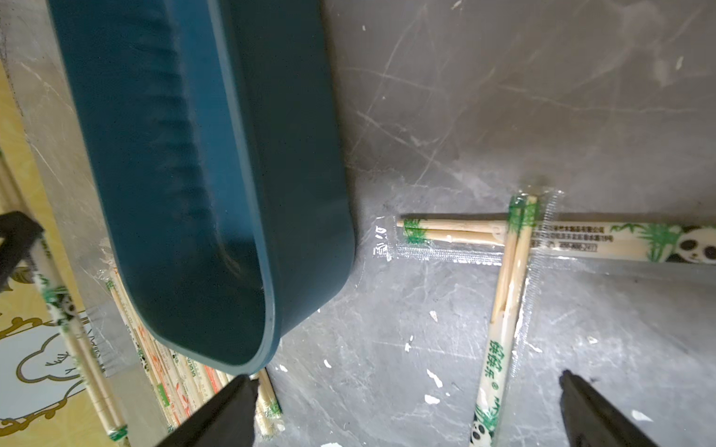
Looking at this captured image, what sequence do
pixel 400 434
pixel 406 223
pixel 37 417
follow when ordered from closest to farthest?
pixel 406 223
pixel 400 434
pixel 37 417

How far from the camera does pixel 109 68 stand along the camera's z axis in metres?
0.209

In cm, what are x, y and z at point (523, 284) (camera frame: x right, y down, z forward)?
(7.1, 2.4, 12.8)

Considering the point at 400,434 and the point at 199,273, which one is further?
the point at 199,273

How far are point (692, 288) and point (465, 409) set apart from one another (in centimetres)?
11.3

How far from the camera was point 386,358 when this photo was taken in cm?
18.8

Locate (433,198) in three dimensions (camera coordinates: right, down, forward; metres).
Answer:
(0.036, -0.011, 0.147)

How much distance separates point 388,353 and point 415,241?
0.070 metres

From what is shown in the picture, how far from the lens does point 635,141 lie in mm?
96

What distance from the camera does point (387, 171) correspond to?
0.159 metres

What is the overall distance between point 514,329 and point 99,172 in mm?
250

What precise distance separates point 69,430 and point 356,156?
2.313ft

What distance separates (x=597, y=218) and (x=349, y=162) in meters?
0.117

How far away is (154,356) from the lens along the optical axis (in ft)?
1.359

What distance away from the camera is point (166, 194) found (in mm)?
235

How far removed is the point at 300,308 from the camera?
0.149 m

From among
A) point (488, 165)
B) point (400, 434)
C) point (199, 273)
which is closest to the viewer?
point (488, 165)

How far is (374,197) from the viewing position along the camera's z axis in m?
0.167

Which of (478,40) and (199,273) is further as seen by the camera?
(199,273)

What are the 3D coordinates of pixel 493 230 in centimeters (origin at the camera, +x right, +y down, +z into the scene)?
(5.9, 0.3, 13.1)

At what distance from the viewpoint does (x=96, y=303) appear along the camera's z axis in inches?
20.82

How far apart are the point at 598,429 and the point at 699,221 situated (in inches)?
2.95

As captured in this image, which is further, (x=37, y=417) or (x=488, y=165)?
(x=37, y=417)
